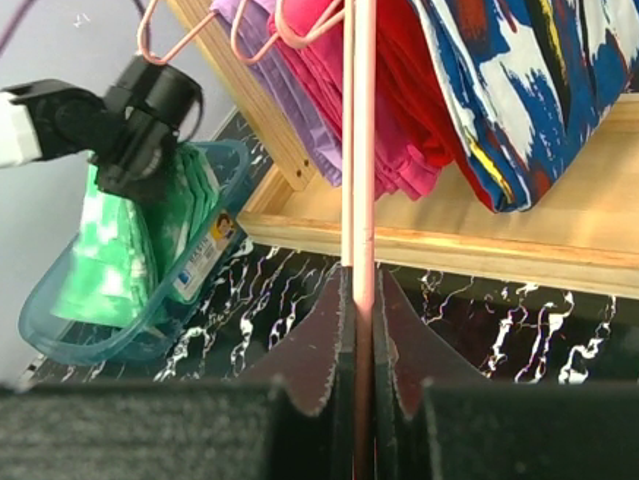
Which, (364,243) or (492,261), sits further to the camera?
(492,261)

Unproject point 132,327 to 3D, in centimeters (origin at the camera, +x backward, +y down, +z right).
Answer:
(-68.8, 9.9, -21.4)

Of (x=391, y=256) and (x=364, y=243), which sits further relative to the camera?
(x=391, y=256)

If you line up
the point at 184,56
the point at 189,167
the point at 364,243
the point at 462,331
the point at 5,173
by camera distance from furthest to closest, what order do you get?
the point at 184,56
the point at 5,173
the point at 189,167
the point at 462,331
the point at 364,243

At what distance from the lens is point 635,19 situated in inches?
19.13

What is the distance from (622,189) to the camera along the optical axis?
588 mm

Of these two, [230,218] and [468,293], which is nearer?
[468,293]

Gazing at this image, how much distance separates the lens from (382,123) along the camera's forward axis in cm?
50.1

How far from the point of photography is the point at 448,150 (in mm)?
522

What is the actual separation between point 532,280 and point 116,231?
1.561 feet

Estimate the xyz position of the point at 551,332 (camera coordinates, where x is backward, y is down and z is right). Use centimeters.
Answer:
(-53.4, 8.9, 22.2)

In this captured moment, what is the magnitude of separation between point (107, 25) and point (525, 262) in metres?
0.797

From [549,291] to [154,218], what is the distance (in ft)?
1.605

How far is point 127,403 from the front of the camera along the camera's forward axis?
35 millimetres

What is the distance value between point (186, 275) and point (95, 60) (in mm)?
456

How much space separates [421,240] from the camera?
2.026ft

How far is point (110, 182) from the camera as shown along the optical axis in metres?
0.603

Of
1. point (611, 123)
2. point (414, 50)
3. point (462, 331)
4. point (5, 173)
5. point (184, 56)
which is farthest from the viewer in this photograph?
point (184, 56)

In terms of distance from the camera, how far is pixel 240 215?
79.0 cm

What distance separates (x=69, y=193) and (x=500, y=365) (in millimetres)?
743

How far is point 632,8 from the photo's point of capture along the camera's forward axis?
18.84 inches

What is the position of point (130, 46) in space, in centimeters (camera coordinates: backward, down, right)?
(-101.0, -33.9, -32.8)

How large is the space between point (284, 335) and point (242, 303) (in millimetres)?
665
